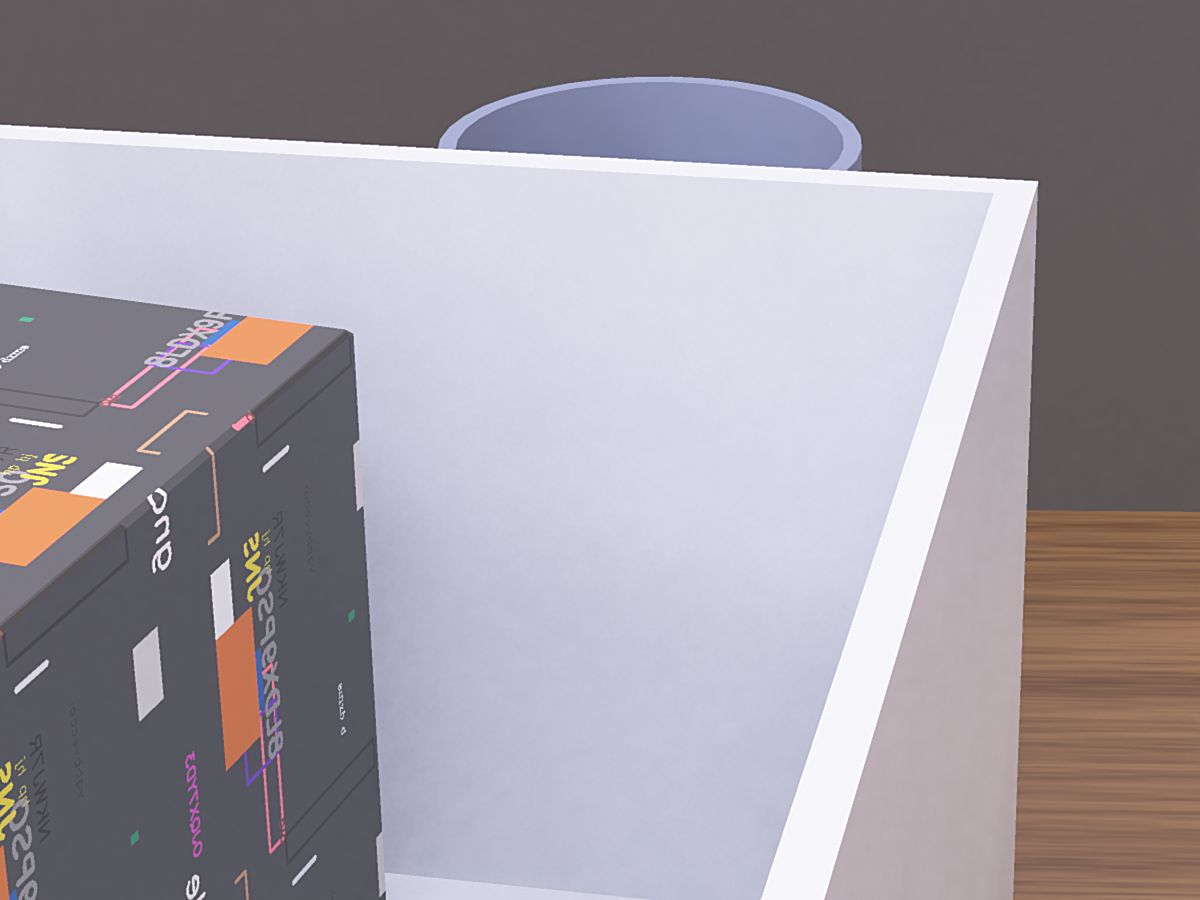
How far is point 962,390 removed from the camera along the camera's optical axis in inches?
15.21

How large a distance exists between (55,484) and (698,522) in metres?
0.114

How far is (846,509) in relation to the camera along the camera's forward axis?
0.470 m

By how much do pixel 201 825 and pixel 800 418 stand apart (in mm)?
106

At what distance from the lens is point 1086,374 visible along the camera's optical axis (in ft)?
2.515

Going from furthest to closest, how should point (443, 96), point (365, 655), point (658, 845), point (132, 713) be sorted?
point (443, 96) > point (658, 845) > point (365, 655) > point (132, 713)

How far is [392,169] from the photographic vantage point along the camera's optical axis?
46.4cm

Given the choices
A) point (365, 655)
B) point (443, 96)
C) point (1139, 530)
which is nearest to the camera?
point (365, 655)

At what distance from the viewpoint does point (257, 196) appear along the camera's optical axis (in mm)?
470

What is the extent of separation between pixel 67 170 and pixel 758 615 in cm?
11.8

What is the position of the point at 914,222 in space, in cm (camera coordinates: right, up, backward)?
(4.3, 3.1, -45.0)

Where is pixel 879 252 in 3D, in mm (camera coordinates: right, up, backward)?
(38, 27, -453)

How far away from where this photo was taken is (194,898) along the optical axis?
0.415 m

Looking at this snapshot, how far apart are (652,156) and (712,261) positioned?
0.464 feet

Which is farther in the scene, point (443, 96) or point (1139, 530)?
point (443, 96)

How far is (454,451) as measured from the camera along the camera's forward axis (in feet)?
1.575

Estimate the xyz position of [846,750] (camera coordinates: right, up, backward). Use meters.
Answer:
(0.023, -0.028, -0.311)

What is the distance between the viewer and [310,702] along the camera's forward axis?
1.444 ft

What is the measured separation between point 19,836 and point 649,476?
0.132 metres

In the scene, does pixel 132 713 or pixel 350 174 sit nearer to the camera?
pixel 132 713

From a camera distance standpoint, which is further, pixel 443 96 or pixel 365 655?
pixel 443 96

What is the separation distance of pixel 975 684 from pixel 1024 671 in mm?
164

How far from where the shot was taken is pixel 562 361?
18.52 inches
